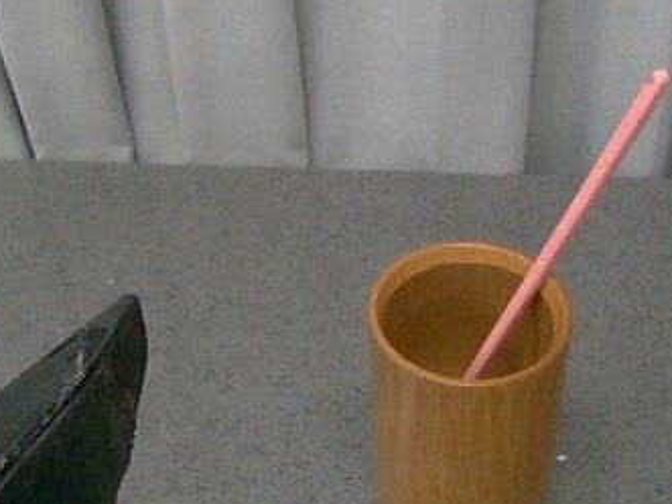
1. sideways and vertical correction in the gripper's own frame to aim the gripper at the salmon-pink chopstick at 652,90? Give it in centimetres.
The gripper should go 9.0 centimetres right and 7.0 centimetres down.
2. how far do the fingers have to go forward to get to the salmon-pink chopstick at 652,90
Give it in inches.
Estimated 7.9 inches.
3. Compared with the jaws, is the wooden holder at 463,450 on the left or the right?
That's right.
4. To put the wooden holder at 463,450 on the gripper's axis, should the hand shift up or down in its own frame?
In gripper coordinates, pointing straight at the wooden holder at 463,450 requires the gripper to move down.
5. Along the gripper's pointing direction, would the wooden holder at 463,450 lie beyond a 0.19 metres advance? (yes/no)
No
